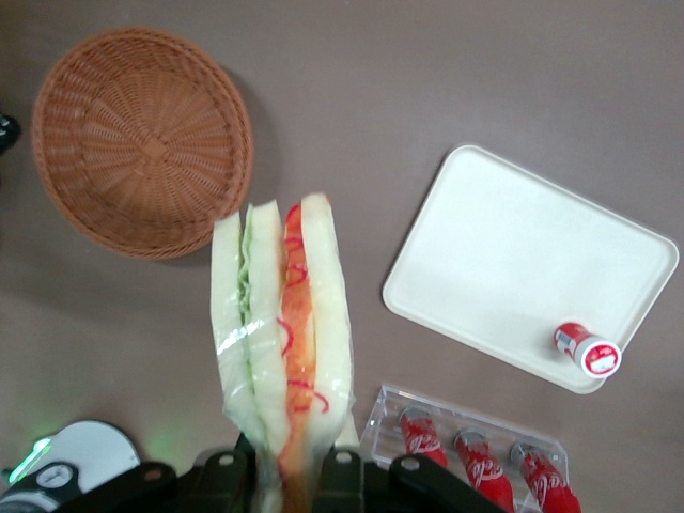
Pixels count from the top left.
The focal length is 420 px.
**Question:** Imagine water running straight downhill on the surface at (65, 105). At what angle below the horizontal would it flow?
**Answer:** about 57°

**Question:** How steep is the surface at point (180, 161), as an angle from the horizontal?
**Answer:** about 1°

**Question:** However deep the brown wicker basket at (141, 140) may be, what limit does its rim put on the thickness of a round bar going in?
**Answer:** about 27.1cm

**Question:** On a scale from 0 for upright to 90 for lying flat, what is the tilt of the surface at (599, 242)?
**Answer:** about 89°

